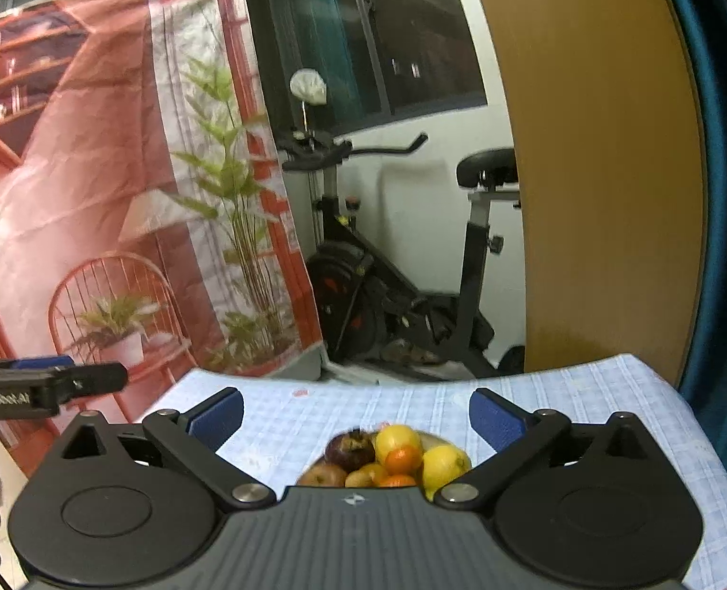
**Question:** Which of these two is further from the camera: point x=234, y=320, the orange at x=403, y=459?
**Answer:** Point x=234, y=320 sits farther back.

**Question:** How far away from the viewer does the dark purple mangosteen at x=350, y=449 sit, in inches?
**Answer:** 13.9 in, roughly.

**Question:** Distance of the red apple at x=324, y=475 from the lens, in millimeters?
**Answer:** Approximately 320 mm.

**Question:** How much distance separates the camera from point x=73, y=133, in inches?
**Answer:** Around 24.9 in.

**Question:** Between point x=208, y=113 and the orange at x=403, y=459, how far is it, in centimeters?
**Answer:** I get 107.0 cm.

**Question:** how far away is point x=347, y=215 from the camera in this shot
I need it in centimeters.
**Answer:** Maybe 123.8 cm.

